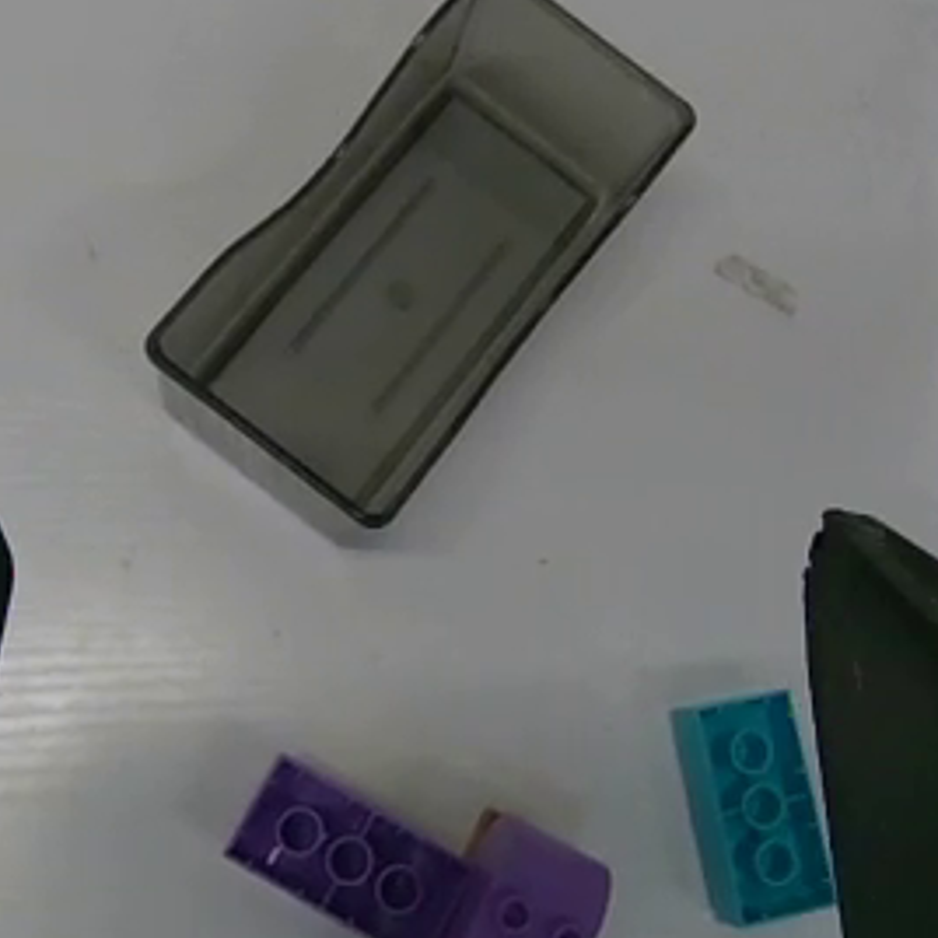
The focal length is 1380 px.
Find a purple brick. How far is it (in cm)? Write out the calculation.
Location: (327, 845)
Edges: (322, 909), (380, 813)
Size in the image = √((380 - 322)² + (909 - 813)²) = 112 px
Physical size ≈ 3.0 cm
Distance = focal length · physical size / size in the image = 1380 · 3.0 / 112 = 37.0 cm
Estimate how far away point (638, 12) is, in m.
0.485
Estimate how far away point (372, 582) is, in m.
0.418
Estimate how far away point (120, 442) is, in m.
0.415
